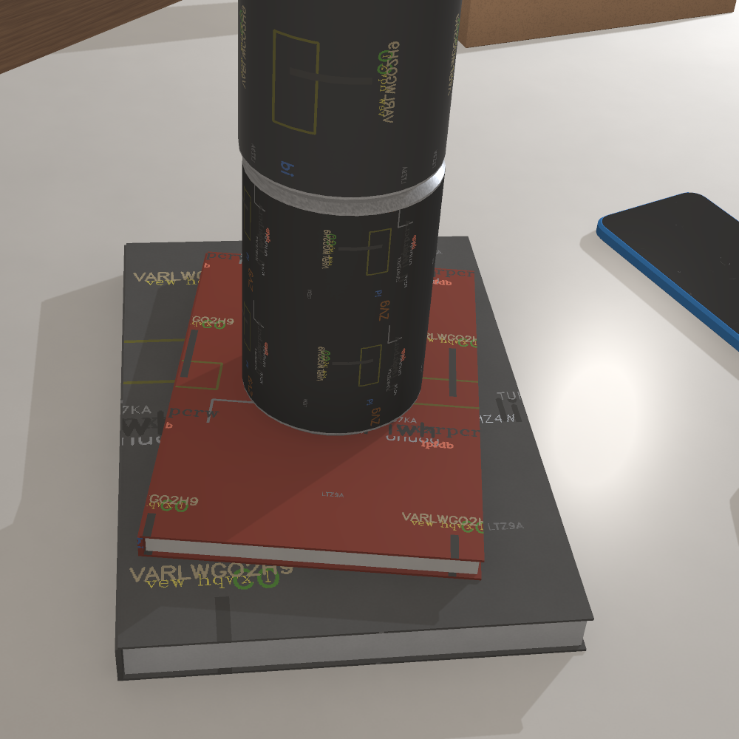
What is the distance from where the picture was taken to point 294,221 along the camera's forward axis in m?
0.467

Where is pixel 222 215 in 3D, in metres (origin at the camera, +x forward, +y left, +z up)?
(0.702, 0.077, 0.080)

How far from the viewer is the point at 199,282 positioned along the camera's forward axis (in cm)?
60.7

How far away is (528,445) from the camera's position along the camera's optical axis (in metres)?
0.549

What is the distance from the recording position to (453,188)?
0.736m

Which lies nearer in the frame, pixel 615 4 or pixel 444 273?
pixel 444 273

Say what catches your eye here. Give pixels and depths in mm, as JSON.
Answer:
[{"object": "book", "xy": [315, 482], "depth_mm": 510}]

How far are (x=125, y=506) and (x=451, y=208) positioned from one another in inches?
11.33

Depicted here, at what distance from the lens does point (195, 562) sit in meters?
0.489

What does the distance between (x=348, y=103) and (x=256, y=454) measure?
0.153 meters

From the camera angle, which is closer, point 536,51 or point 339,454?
point 339,454

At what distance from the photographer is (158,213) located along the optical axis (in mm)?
699

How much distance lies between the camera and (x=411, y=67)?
1.406 ft

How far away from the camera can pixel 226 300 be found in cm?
59.6

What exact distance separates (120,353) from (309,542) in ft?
0.551

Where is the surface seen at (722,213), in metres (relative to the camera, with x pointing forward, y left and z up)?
(0.717, -0.188, 0.083)

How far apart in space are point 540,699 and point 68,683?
0.165 m

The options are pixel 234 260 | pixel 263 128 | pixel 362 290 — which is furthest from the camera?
pixel 234 260
